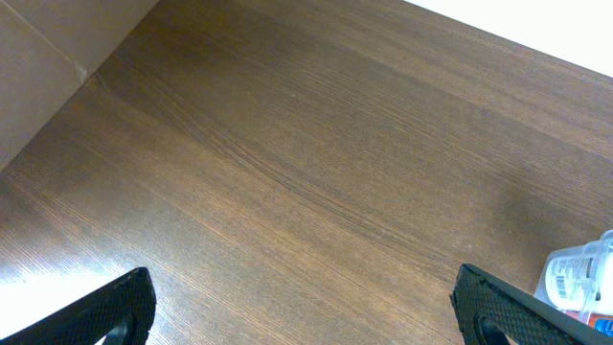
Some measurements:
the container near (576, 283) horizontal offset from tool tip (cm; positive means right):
30.1
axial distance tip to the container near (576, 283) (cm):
18.5
